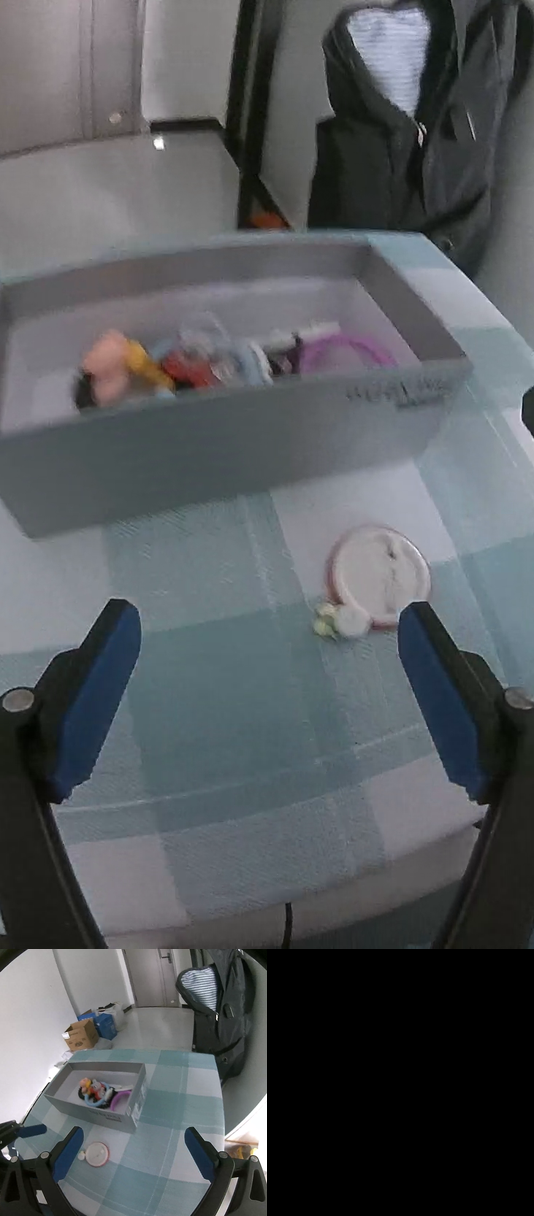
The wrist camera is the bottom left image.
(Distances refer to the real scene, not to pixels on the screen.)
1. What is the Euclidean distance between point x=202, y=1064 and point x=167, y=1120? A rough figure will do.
Around 16 cm, point to point.
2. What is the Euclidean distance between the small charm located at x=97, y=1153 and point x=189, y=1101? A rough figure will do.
Around 18 cm, point to point.
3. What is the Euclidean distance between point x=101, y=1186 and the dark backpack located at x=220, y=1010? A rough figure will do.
Around 44 cm, point to point.
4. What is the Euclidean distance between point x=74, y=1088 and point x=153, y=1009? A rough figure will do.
Around 224 cm, point to point.
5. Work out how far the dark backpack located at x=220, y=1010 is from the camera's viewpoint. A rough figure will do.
23 cm or so.
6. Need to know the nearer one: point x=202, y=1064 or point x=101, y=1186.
I'd say point x=101, y=1186.
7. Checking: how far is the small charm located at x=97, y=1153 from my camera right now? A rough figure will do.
It's roughly 17 cm from the lens.
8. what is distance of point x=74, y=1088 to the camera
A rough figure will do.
Roughly 29 cm.
